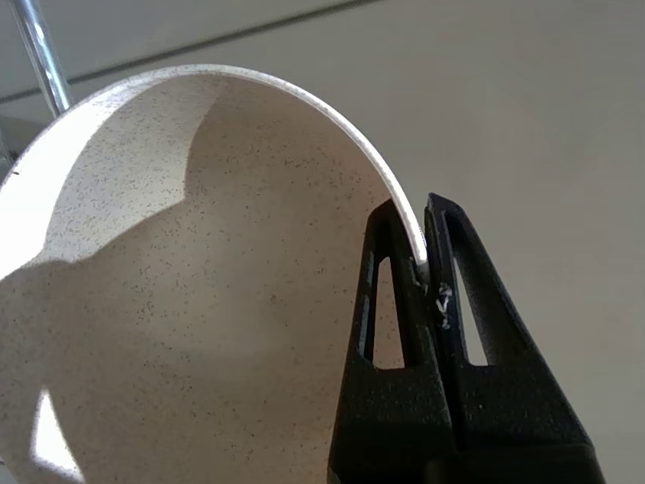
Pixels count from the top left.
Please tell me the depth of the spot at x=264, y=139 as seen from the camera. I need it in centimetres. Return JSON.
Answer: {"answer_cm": 16.0}
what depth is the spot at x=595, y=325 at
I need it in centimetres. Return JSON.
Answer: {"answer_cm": 22.7}
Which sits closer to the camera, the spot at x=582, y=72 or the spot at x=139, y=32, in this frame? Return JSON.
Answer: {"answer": "spot at x=582, y=72"}
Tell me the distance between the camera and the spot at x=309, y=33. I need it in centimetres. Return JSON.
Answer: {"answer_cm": 24.3}
